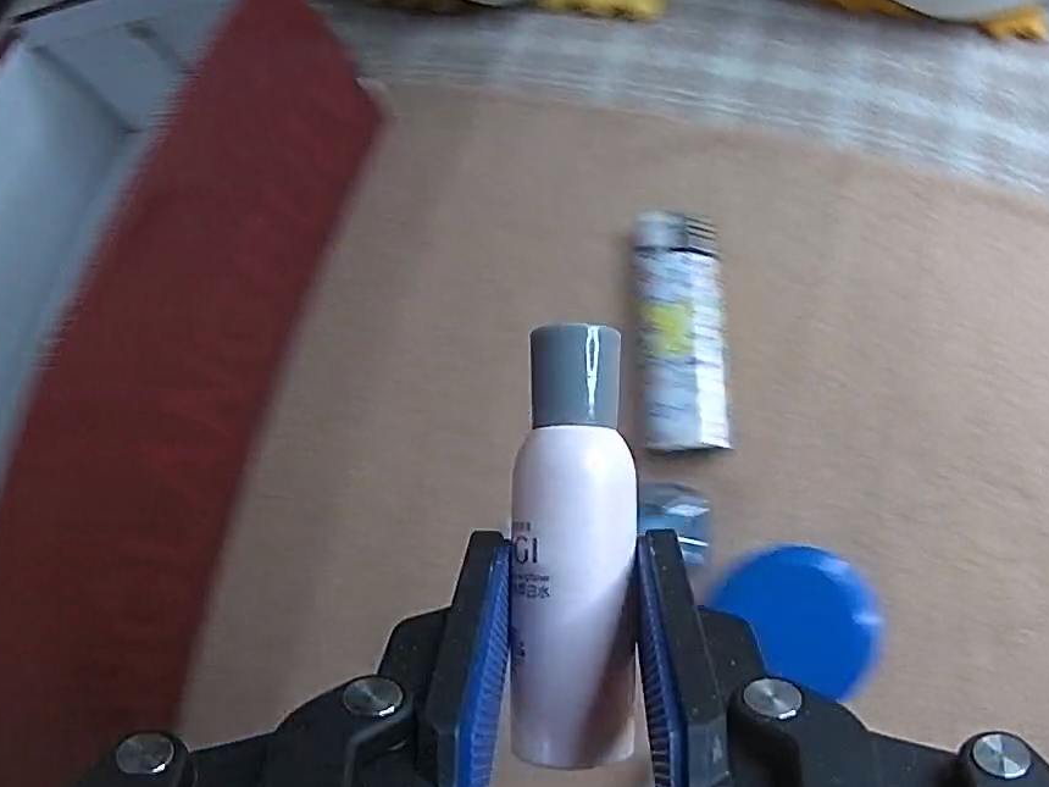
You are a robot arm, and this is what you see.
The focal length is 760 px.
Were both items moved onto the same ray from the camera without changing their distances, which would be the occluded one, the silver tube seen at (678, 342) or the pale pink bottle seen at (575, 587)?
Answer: the silver tube
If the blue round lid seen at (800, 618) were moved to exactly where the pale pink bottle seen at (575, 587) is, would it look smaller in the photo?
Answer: no
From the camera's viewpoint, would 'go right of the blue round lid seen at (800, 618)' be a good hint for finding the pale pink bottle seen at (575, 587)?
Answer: no
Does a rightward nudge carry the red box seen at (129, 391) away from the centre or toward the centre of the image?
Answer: toward the centre
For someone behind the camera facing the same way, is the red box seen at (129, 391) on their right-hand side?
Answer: no
